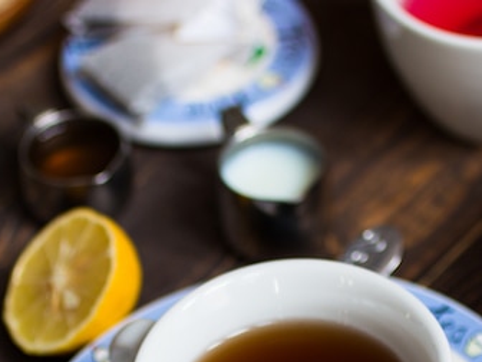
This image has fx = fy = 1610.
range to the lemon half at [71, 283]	539 mm
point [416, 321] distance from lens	439 mm
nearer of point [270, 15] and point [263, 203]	point [263, 203]
